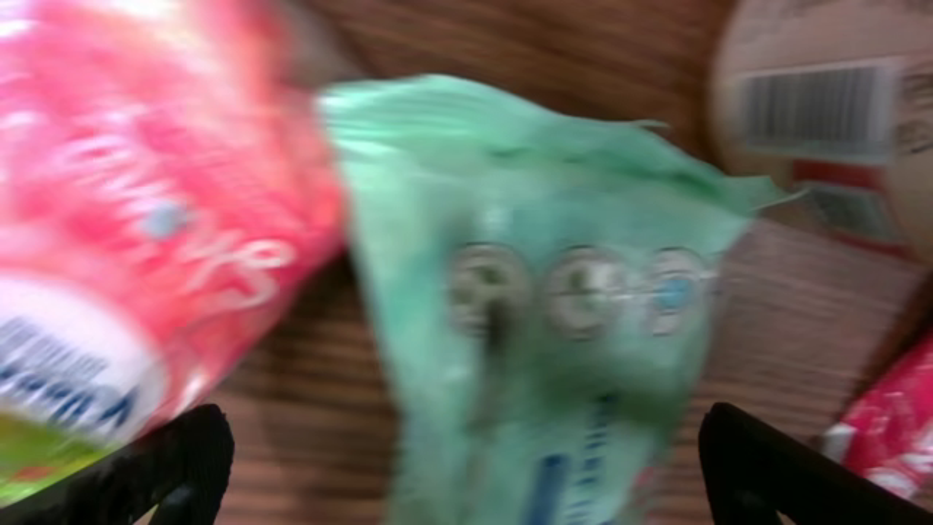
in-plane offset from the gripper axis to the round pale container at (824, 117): right by 6 cm, then up by 6 cm
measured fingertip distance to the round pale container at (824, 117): 8 cm
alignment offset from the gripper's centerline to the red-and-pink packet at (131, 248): left by 5 cm, then up by 4 cm
